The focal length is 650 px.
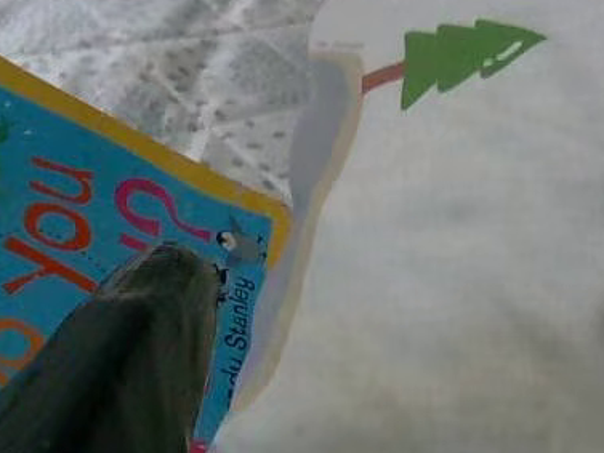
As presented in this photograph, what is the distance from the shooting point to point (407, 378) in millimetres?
152

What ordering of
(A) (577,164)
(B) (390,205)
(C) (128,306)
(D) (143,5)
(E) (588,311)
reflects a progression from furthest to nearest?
(D) (143,5) > (B) (390,205) > (A) (577,164) > (E) (588,311) > (C) (128,306)

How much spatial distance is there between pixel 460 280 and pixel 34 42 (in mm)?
370

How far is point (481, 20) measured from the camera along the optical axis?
210 mm

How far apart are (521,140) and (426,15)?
8.0cm

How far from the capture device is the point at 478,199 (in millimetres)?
164

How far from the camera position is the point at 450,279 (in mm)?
156

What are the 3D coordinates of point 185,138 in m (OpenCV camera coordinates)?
(-0.064, -0.049, 0.379)

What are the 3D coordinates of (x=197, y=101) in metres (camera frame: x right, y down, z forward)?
(-0.062, -0.076, 0.411)

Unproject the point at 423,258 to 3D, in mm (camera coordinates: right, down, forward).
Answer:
(31, 8, 163)

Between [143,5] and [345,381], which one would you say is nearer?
[345,381]

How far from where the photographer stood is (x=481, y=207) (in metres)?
0.162

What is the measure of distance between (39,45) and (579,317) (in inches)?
15.46

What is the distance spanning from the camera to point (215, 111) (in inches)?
15.99

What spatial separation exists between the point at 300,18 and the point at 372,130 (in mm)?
356

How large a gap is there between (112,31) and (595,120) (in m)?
0.377

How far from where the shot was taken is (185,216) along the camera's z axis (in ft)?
0.893

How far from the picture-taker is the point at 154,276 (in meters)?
0.087

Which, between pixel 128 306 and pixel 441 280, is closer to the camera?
pixel 128 306

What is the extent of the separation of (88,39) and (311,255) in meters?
0.320

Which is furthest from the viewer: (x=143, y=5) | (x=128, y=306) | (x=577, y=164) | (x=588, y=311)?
(x=143, y=5)

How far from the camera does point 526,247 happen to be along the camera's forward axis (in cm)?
14.9

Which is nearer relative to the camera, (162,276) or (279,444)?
(162,276)
